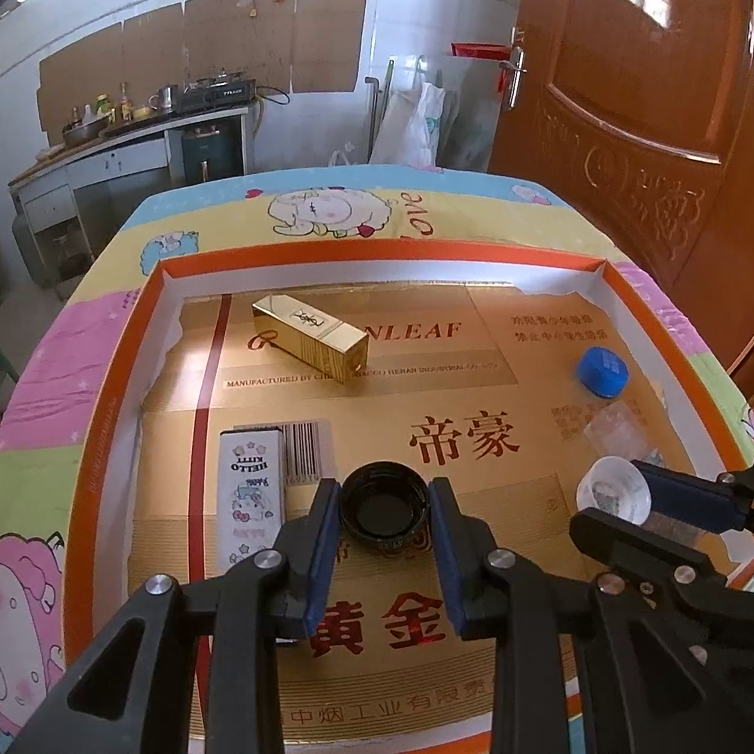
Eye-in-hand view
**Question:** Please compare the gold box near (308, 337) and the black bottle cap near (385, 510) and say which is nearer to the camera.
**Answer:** The black bottle cap sits closer.

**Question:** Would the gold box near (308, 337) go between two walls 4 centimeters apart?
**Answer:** Yes

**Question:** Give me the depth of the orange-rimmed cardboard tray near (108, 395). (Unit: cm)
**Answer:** The depth is 11.8 centimeters.

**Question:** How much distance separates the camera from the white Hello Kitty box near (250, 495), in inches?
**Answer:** 4.5 inches from the camera.

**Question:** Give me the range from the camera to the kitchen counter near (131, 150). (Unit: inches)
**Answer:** I'd say 37.3 inches.

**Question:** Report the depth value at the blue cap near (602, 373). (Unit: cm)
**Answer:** Depth: 17.1 centimeters.

